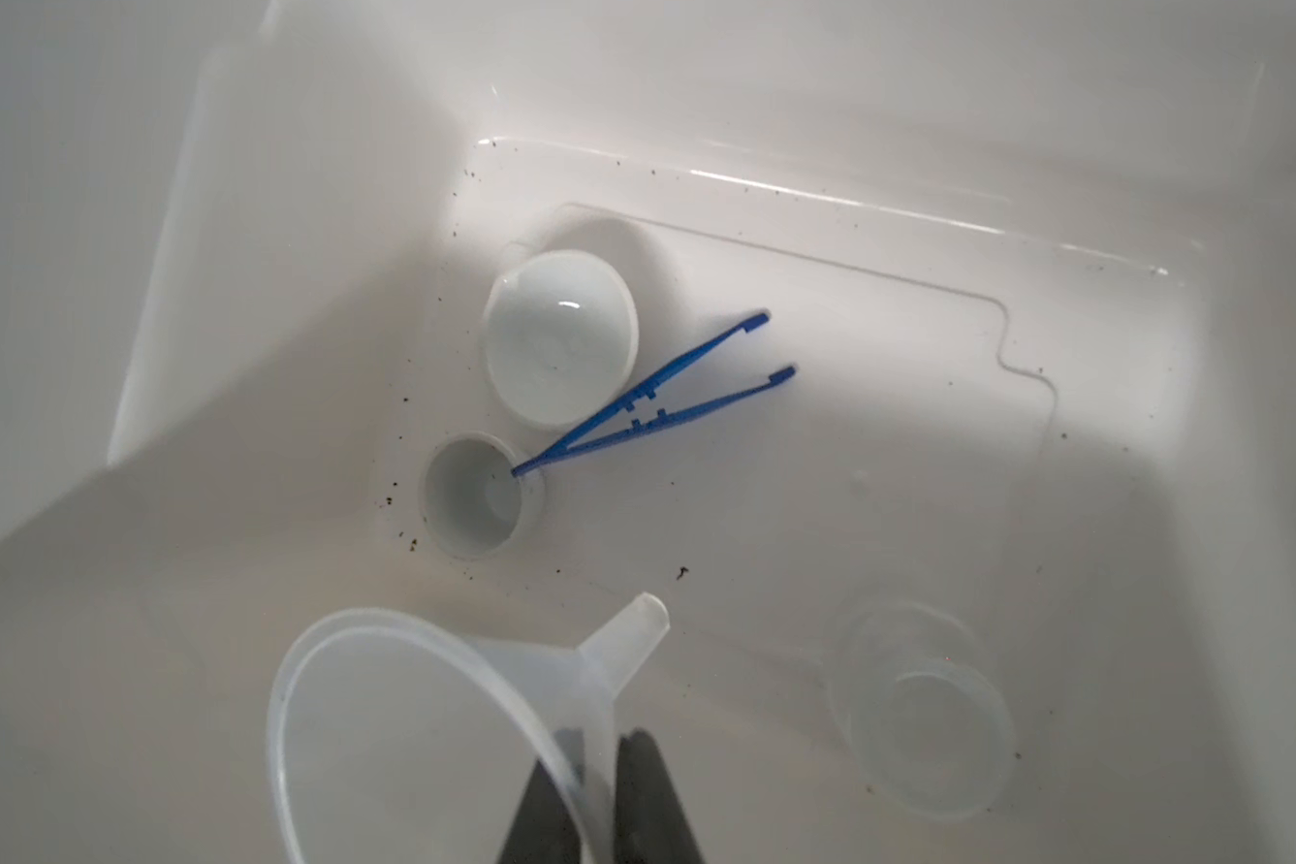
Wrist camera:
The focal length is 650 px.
1. Direction check: does moving the dark blue tweezers at [571, 446] to the white bin at [1101, 118] mean going left or right in the image?
right
2. Is the smaller white dish at [558, 312] to the left or right of the white bin at [1101, 118] in the image?
left
3. If someone dragged the smaller white dish at [558, 312] to the white bin at [1101, 118], would that drag bring the object closer to the camera or farther from it?
closer
4. Is the smaller white dish at [558, 312] slimmer than 4 cm? (yes/no)
no
5. Imagine the robot picked up the white bin at [1101, 118] and placed it at the dark blue tweezers at [571, 446]. Would it have moved the object closer to the camera or farther from the camera?
farther
